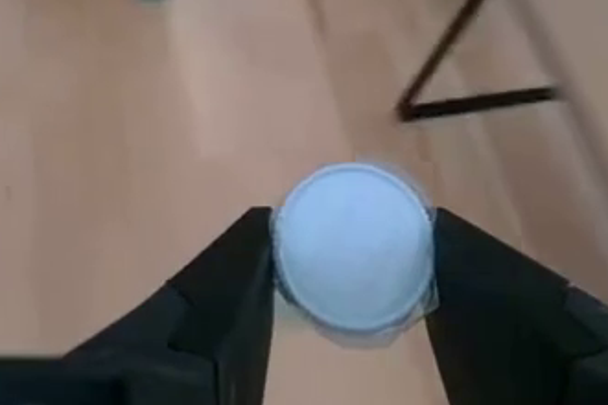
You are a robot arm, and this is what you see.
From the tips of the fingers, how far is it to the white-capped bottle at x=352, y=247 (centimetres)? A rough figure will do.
2 cm
